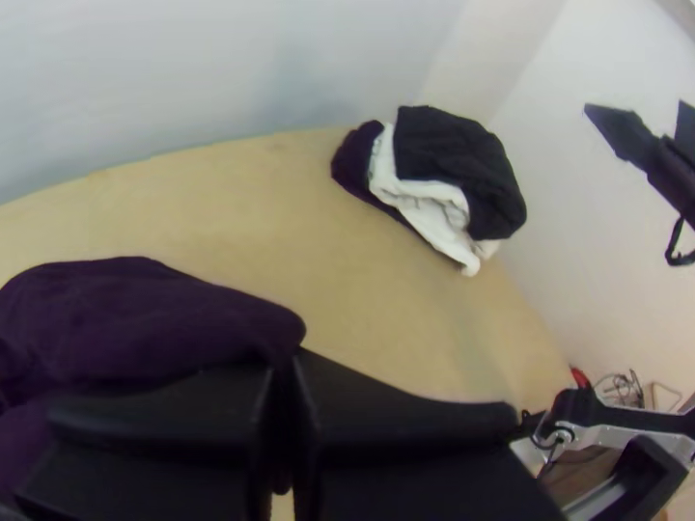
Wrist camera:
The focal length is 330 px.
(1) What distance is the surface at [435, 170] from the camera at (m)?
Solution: 0.49 metres.
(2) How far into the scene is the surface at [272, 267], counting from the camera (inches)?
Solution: 16 inches.
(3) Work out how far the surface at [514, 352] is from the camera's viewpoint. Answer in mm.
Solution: 524 millimetres.
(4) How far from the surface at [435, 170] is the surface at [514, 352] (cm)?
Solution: 34 centimetres.
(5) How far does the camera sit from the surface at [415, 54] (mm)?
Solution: 761 millimetres.
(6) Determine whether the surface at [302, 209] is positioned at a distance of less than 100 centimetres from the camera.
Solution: Yes.
